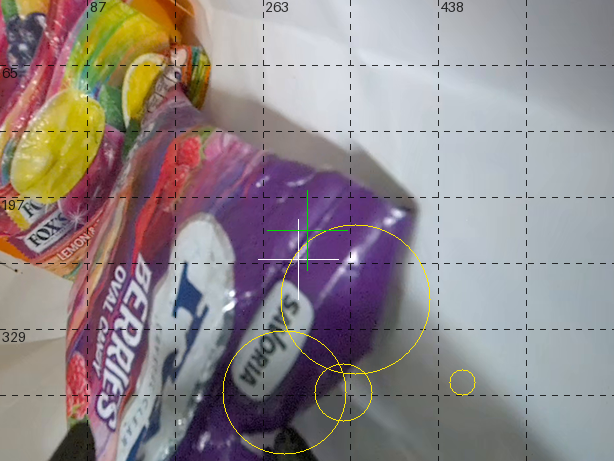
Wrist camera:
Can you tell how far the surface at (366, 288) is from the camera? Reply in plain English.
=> Approximately 84 mm.
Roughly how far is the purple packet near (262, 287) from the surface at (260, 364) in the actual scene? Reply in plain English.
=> That's roughly 14 mm.
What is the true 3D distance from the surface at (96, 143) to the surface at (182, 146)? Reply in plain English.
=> They're about 76 mm apart.
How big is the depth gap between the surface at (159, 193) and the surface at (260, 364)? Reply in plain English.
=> The surface at (159, 193) is farther by 27 mm.
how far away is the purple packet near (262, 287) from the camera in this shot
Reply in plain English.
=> It's about 82 mm away.
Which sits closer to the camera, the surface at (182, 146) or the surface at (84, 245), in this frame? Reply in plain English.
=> Going with the surface at (182, 146).
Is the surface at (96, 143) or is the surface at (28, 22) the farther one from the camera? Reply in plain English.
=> The surface at (96, 143) lies farther out.
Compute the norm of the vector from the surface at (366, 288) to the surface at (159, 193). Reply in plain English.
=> Around 58 mm.
